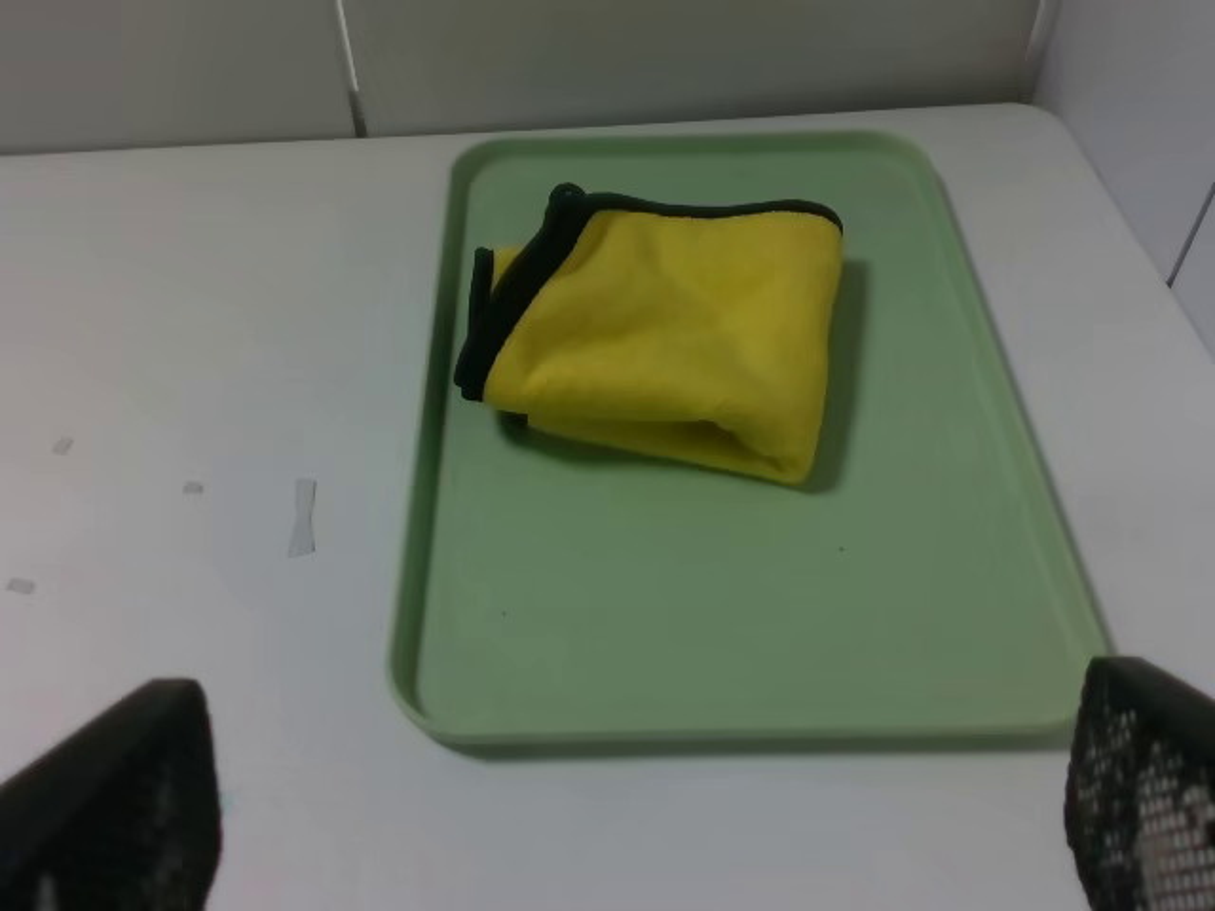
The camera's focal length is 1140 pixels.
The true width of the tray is 26.3 cm.
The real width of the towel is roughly 16.3 cm.
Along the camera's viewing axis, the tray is 43.8 cm out.
